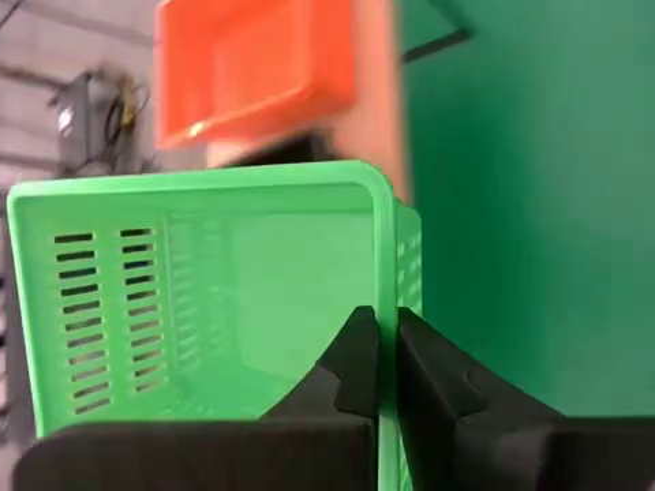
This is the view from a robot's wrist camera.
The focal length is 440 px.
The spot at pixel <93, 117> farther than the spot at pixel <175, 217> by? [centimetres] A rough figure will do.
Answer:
Roughly 252 cm.
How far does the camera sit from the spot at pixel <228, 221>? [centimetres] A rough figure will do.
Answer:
Roughly 19 cm.
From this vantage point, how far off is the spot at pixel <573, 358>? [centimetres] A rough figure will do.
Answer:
Roughly 35 cm.
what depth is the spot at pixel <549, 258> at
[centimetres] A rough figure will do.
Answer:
Roughly 36 cm.
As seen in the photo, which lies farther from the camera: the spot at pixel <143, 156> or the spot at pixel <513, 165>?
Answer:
The spot at pixel <143, 156>.
